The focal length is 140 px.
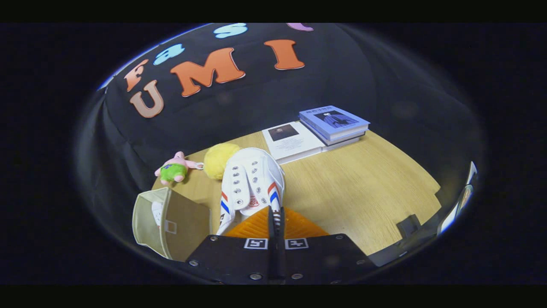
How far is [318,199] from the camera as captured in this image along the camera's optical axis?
315 millimetres

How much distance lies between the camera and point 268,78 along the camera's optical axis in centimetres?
60.5

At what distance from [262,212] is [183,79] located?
2.631 ft

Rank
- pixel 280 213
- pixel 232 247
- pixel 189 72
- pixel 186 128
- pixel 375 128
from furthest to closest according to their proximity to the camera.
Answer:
pixel 375 128, pixel 186 128, pixel 189 72, pixel 280 213, pixel 232 247

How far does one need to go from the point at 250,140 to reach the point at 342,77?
69.4 cm

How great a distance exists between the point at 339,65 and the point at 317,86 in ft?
0.741

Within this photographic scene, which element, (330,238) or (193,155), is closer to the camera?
(330,238)

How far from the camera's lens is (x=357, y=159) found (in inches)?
15.63

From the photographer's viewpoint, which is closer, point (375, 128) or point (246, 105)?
point (246, 105)

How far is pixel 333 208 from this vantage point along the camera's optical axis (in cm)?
28.5

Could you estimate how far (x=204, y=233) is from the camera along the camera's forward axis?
0.278 m

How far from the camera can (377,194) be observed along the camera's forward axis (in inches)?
10.90

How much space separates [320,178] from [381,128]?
95.6cm

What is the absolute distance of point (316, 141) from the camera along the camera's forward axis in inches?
18.56

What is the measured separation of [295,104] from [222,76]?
440mm

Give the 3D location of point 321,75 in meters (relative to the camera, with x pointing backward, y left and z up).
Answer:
(-0.626, -0.244, 0.537)

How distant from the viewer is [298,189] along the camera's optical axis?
14.02 inches

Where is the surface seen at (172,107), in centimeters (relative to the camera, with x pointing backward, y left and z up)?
(-57.1, 59.2, 33.8)

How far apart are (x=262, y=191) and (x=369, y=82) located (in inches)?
41.36

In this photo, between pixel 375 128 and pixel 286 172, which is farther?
pixel 375 128

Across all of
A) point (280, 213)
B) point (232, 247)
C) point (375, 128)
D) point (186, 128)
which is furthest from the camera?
point (375, 128)

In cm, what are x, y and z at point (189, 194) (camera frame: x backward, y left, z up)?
(-42.1, 31.8, -14.6)

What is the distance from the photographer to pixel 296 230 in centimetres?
9.0
